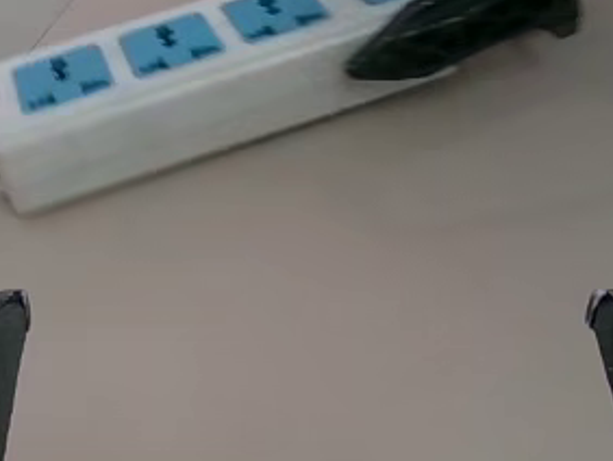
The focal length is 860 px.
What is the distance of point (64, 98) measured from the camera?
0.30 metres

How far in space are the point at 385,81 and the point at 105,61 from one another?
10.6 centimetres

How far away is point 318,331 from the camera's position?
10.35 inches

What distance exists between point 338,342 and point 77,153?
0.387ft

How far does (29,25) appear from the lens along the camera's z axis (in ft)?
1.34

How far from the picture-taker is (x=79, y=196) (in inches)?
12.24

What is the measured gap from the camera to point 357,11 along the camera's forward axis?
1.056ft

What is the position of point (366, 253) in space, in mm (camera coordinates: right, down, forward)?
(19, 8, 284)

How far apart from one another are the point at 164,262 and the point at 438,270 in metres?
0.09

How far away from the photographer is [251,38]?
0.32 metres

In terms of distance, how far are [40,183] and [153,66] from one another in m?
0.06

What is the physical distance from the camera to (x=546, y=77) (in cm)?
34.3

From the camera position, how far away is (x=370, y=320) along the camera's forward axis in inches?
10.40

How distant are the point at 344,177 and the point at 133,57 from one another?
91 mm

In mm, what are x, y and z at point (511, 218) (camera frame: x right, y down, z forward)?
(67, -4, 290)

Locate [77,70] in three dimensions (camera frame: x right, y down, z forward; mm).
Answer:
(-86, -60, 317)

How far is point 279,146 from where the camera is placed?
0.33m
